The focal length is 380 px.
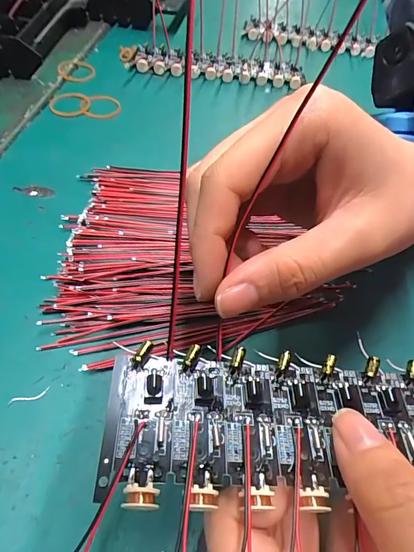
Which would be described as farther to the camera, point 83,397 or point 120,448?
point 83,397

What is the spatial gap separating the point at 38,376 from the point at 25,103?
9.13 inches

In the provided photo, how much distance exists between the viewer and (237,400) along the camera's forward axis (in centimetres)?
12.1

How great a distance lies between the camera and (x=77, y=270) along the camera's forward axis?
0.658 feet

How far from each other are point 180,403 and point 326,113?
10.2 cm

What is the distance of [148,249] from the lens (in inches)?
8.21

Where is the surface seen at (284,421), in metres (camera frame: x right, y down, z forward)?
(0.025, 0.046, 0.119)

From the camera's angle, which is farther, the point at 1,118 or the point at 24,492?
the point at 1,118

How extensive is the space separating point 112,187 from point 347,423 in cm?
19.6

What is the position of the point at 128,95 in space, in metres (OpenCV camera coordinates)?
(-0.067, -0.155, 0.324)

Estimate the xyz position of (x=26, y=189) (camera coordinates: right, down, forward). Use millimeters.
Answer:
(-119, -57, 248)

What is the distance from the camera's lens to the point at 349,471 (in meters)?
0.103

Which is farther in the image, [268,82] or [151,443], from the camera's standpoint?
[268,82]

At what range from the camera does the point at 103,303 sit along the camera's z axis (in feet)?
0.641

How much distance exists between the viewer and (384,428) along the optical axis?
4.82 inches

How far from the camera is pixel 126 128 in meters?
0.310

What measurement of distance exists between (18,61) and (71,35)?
101 mm

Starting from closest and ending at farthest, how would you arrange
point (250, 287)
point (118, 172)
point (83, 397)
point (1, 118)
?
point (250, 287), point (83, 397), point (118, 172), point (1, 118)

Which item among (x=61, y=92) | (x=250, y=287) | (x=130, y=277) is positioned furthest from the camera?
(x=61, y=92)

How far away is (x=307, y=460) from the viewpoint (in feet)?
0.368

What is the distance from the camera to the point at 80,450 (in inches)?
6.22

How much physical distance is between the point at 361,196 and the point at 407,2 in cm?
58.9

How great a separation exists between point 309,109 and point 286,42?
360 mm
